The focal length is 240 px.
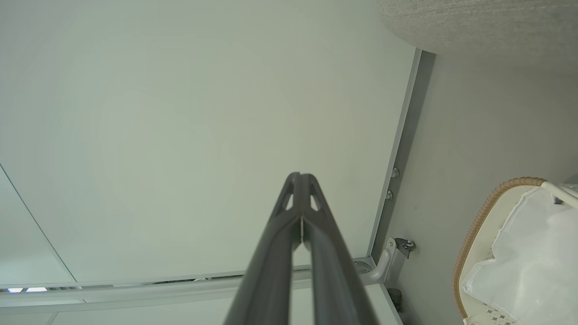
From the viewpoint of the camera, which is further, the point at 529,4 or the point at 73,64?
the point at 73,64

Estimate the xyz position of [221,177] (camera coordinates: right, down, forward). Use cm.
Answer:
(-19.5, 4.2, 68.2)

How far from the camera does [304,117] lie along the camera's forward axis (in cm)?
68.2

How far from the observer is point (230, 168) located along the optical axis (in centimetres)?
67.5

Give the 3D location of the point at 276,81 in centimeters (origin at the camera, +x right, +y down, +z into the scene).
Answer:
(-3.1, -21.3, 63.2)

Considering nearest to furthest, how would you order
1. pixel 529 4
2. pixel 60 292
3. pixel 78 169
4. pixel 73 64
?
pixel 529 4 → pixel 73 64 → pixel 78 169 → pixel 60 292

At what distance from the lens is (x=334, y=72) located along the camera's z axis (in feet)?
2.087

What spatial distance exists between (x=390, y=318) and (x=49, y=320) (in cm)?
113.7

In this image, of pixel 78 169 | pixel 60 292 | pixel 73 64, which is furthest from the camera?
pixel 60 292

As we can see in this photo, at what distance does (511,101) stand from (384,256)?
607 mm

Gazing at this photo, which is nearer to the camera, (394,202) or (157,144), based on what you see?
(157,144)

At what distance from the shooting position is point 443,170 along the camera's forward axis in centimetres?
64.8

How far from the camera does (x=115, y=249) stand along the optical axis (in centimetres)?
73.5

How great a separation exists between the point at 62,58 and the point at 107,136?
184 mm

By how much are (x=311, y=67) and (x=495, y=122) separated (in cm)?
45.1

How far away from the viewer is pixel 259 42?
0.589m

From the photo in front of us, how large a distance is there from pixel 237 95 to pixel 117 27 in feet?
0.907

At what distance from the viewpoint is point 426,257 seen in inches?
28.63

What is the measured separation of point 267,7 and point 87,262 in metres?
0.940

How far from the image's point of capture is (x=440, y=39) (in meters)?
0.258

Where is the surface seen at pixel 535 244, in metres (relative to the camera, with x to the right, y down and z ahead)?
(0.388, 0.127, 0.334)

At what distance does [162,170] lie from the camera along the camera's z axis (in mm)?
640

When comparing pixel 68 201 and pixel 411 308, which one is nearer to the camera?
pixel 68 201
